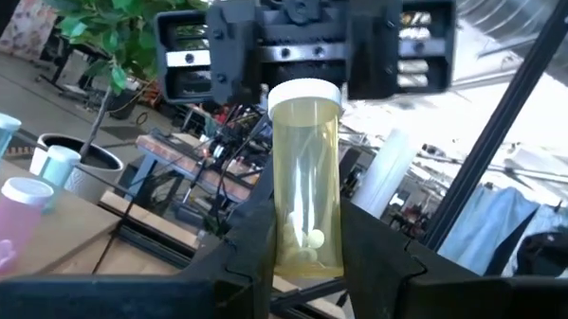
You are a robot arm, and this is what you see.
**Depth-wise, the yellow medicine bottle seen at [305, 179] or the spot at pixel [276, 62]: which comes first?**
the yellow medicine bottle seen at [305, 179]

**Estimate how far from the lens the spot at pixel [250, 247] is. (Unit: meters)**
0.069 meters

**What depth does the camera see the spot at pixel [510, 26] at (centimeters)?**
218.2 centimeters

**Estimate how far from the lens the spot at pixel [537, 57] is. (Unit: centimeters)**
55.8 centimeters

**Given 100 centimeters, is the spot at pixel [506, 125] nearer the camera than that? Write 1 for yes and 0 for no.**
1

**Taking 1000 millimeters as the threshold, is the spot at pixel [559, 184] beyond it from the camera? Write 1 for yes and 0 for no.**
1

